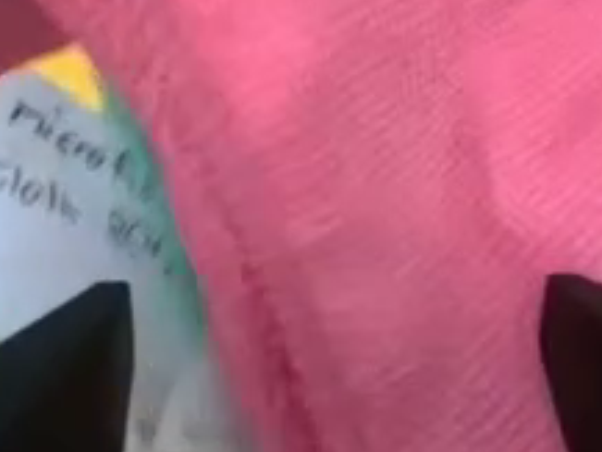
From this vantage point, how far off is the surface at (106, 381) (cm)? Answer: 9.2 centimeters
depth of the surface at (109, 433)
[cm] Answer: 9.4 centimeters
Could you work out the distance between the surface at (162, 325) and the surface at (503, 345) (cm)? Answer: 4.1 centimeters
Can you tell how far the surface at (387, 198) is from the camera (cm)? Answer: 10.5 centimeters
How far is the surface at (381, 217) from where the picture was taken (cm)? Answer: 10.5 centimeters
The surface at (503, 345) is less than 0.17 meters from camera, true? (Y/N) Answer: Y
